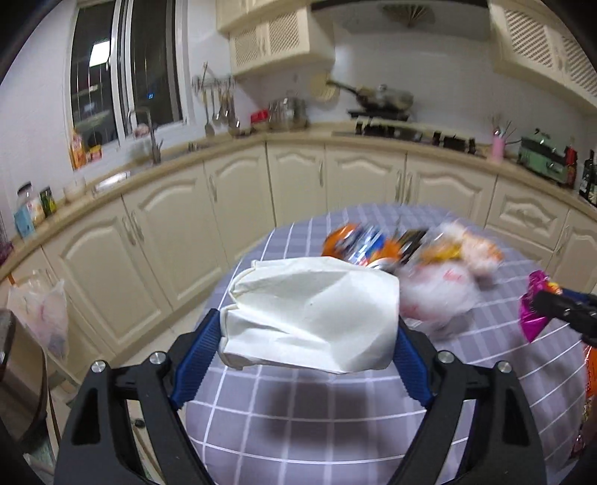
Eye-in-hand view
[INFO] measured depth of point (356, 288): 0.10 m.
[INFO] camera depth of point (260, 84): 1.64 m.
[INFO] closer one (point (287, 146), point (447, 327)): Point (447, 327).
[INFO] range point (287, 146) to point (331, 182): 0.33 m.
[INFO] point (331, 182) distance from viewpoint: 1.13 m.
